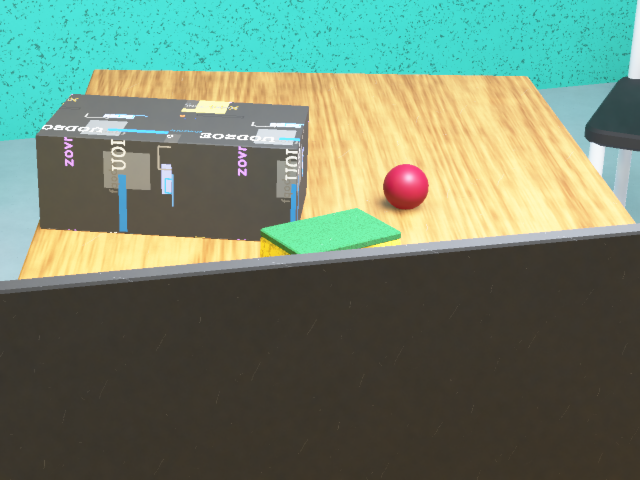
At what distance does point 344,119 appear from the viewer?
1.407 meters

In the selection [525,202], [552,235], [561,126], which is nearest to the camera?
[552,235]

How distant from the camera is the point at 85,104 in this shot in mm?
1150

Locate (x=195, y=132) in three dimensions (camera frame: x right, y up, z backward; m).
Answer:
(-0.101, 0.087, -1.089)

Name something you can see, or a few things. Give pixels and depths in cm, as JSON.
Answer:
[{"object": "box", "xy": [172, 167], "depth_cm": 107.3}]

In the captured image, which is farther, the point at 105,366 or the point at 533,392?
the point at 533,392

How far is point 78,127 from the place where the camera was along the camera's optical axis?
1091mm

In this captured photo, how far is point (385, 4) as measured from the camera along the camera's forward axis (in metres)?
4.001

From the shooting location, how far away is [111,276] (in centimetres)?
48.0

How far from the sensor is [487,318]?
53.6 cm

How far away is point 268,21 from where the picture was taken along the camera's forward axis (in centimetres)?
387.0

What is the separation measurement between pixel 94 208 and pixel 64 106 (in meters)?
0.108

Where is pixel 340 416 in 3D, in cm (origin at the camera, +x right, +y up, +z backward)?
(0.8, -7.1, -54.0)

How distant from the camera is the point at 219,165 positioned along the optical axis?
42.10 inches

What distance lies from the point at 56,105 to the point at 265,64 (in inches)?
24.52

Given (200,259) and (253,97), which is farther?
(253,97)

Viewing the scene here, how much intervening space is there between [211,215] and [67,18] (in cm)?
267.9

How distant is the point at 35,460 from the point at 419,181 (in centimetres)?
68.4
